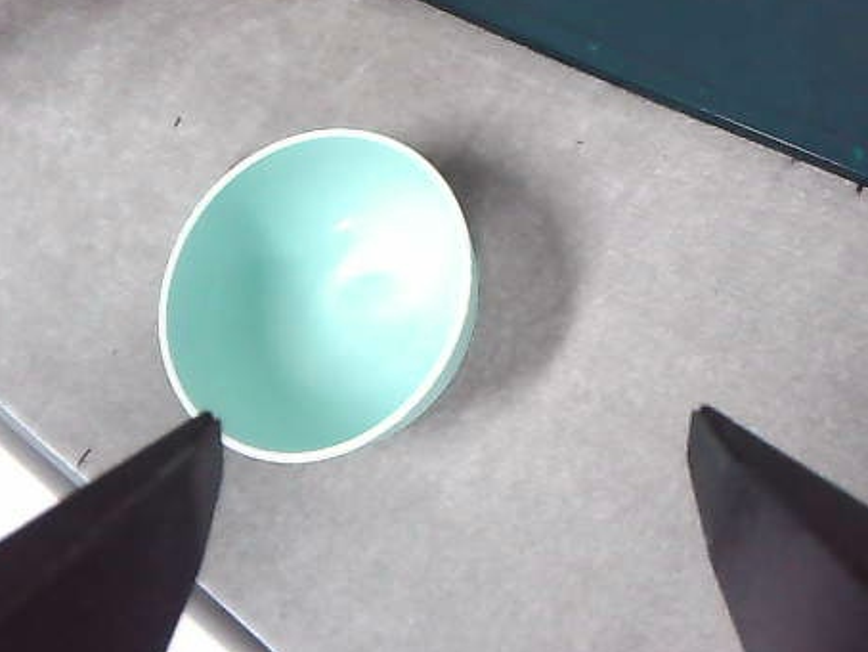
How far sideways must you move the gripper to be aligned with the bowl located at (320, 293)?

5.4 centimeters to the left.

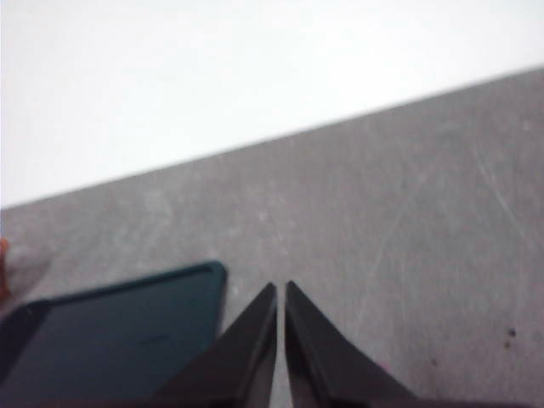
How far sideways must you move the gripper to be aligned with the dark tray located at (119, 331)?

15.8 centimeters to the left.

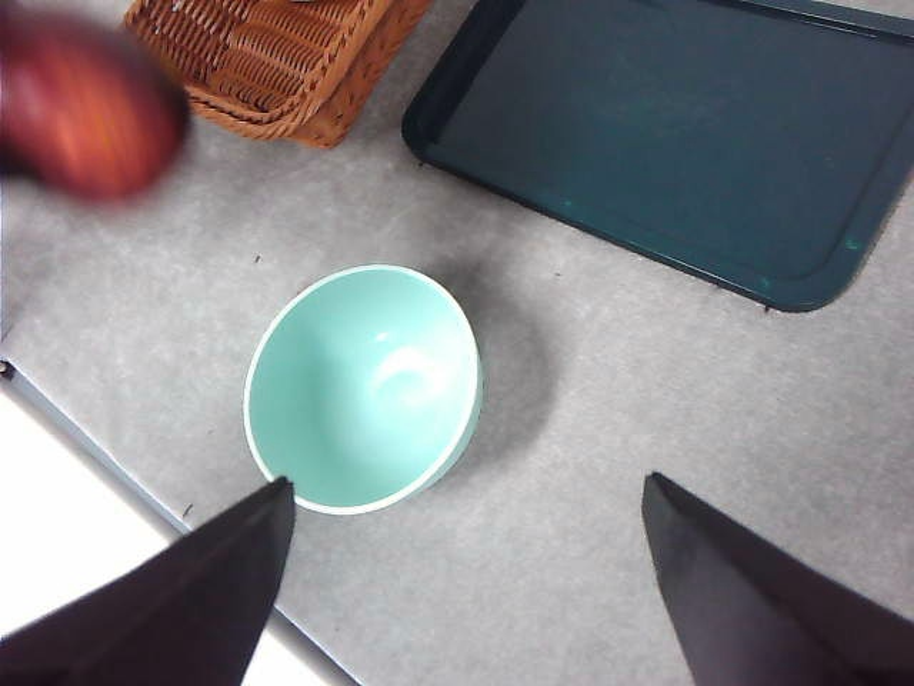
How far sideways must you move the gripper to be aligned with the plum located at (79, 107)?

10.1 centimeters to the left.

